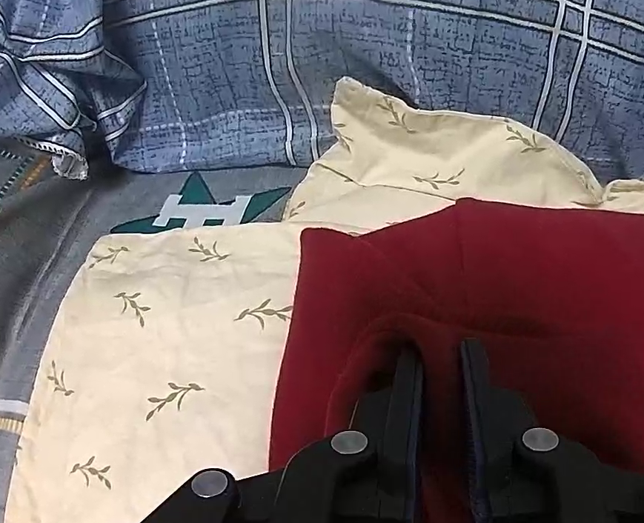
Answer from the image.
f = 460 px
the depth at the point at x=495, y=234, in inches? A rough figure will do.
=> roughly 7 in
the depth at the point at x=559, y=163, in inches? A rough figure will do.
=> roughly 8 in
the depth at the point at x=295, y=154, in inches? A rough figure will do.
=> roughly 11 in
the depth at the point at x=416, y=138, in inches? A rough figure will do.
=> roughly 9 in
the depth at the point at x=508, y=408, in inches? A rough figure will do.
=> roughly 3 in
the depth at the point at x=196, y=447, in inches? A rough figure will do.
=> roughly 6 in
